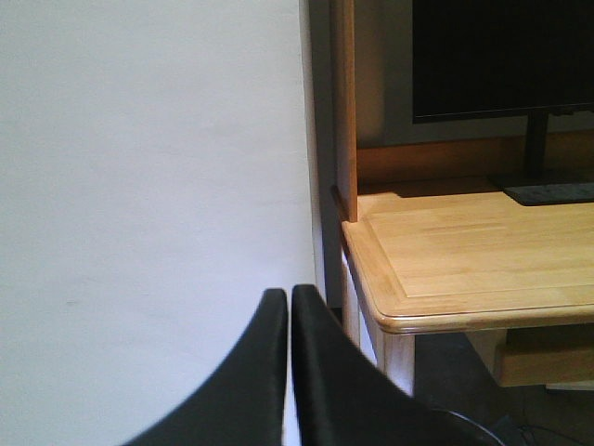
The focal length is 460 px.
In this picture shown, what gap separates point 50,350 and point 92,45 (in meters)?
0.58

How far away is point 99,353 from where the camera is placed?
0.90 meters

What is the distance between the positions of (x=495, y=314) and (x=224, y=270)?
0.47 meters

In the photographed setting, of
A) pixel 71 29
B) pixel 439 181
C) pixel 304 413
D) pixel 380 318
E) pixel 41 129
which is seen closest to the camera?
pixel 304 413

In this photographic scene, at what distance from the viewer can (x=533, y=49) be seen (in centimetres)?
79.3

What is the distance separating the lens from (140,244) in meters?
0.82

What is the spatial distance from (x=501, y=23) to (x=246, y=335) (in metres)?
0.84

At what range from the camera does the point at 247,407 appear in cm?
6.8

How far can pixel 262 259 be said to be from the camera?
832mm

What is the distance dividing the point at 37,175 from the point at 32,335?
12.78 inches

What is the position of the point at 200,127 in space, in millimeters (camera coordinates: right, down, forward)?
(-143, -124, 750)

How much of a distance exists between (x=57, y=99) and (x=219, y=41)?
27.5 centimetres

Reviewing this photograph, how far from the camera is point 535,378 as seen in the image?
1.826 ft

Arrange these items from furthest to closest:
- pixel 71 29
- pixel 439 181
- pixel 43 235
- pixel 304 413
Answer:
pixel 439 181 > pixel 43 235 > pixel 71 29 > pixel 304 413

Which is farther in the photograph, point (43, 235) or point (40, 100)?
point (43, 235)

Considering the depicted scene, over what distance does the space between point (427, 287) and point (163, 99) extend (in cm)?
48.5

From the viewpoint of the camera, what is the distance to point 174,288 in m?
0.85

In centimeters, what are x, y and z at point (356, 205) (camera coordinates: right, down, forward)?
(12.1, 0.4, 80.9)

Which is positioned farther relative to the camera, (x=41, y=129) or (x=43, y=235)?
(x=43, y=235)

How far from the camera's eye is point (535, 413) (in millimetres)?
1325

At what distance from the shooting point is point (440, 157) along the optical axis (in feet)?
3.28

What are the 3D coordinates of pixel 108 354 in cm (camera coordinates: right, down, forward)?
(-34.8, 29.1, 89.7)

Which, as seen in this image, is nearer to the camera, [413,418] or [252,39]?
[413,418]
